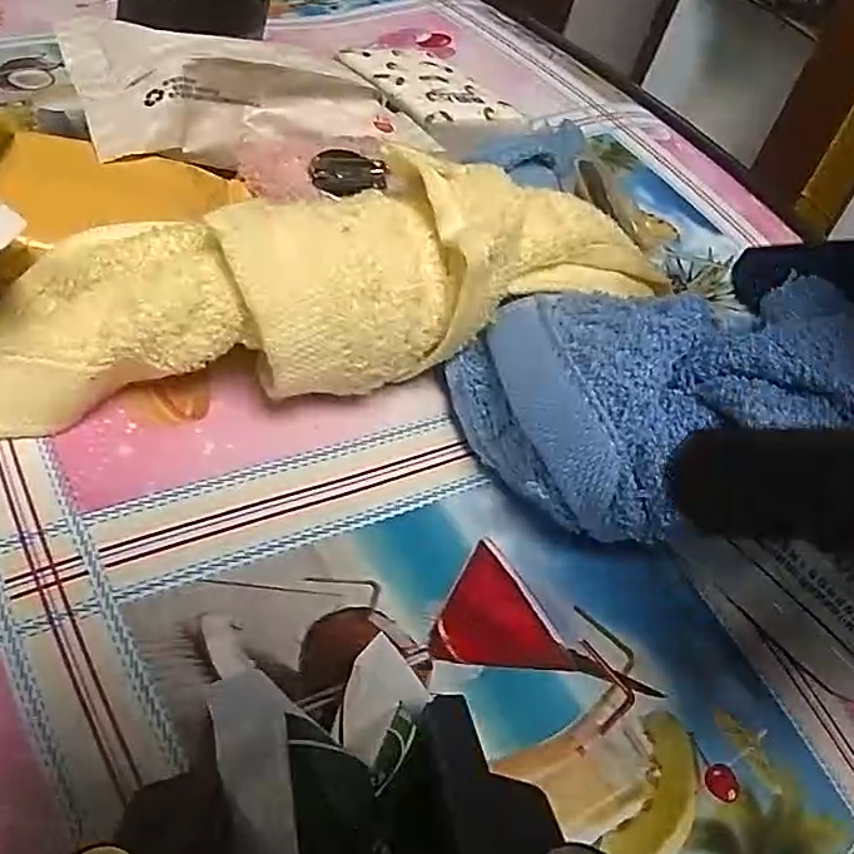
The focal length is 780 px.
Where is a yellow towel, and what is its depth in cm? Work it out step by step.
Position in the image: (370, 288)
Endpoints: (251, 202), (304, 394)
Size in the image = sqrt((304 - 251)^2 + (394 - 202)^2) = 199 px
Physical size ≈ 4.4 cm
Distance = focal length * physical size / size in the image = 780 * 4.4 / 199 = 17.2 cm
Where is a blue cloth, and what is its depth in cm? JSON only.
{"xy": [577, 396], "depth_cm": 15.3}
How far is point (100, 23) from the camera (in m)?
0.198
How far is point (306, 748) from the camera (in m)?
0.108
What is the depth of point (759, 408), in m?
0.132
